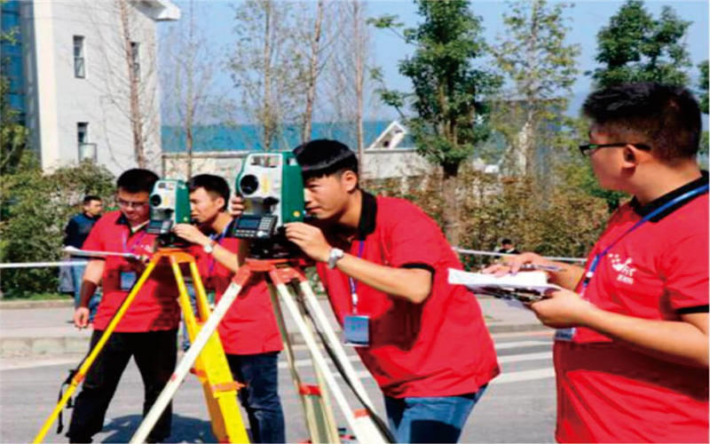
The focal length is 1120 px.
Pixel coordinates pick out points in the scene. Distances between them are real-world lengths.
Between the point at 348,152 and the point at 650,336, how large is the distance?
1.55m

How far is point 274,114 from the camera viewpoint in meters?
21.6

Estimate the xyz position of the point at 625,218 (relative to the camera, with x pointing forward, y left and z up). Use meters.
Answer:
(3.02, -0.73, 0.01)

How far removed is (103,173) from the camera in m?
20.4

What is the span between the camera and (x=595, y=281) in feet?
9.74

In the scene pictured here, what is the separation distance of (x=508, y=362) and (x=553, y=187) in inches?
489

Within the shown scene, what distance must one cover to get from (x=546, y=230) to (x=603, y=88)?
56.7 feet

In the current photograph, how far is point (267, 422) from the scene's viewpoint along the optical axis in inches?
245

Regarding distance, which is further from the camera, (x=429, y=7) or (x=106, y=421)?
(x=429, y=7)

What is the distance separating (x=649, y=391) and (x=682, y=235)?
0.42m

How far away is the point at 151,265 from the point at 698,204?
3.67 meters

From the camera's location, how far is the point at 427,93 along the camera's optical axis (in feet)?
57.7

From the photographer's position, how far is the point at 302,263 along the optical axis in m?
3.98

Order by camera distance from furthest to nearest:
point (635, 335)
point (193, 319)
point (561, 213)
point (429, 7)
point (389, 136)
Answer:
point (389, 136), point (561, 213), point (429, 7), point (193, 319), point (635, 335)

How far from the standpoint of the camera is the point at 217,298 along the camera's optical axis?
21.1 feet

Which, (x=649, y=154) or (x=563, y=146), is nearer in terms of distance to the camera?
(x=649, y=154)

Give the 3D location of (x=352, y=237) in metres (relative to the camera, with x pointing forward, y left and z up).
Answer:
(4.02, 0.01, -0.06)

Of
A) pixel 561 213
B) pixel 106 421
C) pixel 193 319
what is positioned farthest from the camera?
pixel 561 213

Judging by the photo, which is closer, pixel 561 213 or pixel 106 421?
pixel 106 421

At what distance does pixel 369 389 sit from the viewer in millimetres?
9266

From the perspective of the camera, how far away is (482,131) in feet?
58.0

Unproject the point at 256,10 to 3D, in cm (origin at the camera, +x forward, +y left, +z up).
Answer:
(2106, 186, 398)

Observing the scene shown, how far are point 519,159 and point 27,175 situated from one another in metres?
9.96
